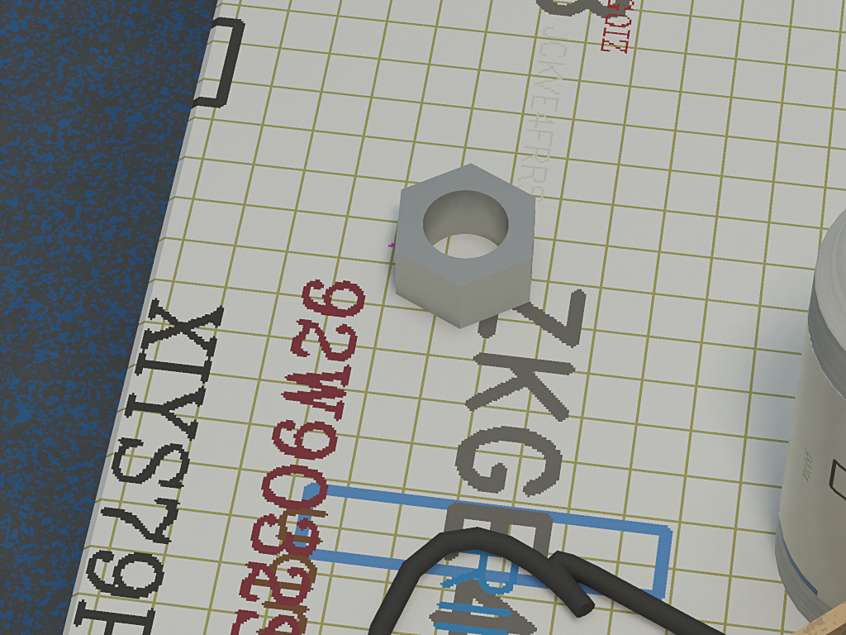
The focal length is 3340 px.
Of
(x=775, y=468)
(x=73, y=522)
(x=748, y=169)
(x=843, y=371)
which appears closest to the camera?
(x=843, y=371)

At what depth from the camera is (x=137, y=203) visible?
206.2cm

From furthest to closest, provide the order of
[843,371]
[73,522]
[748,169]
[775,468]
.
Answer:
[73,522]
[748,169]
[775,468]
[843,371]

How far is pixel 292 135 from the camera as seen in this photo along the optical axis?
0.991 meters

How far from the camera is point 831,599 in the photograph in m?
0.873

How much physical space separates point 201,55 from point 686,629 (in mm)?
1291

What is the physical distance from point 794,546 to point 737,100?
0.174 m

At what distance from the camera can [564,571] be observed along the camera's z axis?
0.894m

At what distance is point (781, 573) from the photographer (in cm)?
89.7

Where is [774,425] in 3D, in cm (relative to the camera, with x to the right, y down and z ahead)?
(9.8, 3.0, 92.8)

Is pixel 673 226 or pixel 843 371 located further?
pixel 673 226

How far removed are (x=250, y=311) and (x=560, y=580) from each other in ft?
0.418

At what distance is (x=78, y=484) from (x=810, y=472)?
1135 mm

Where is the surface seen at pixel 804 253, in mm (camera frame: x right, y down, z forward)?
(110, -18, 964)

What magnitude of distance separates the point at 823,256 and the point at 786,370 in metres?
0.134

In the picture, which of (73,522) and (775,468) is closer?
(775,468)

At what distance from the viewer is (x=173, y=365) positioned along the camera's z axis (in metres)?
0.942

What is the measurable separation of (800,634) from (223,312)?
25.8 centimetres

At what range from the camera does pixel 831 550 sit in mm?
857

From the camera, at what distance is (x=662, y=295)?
95.5cm

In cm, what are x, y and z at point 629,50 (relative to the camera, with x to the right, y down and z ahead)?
(6.3, -8.1, 101.0)

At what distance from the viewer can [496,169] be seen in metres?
0.983

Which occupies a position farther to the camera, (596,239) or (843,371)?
(596,239)
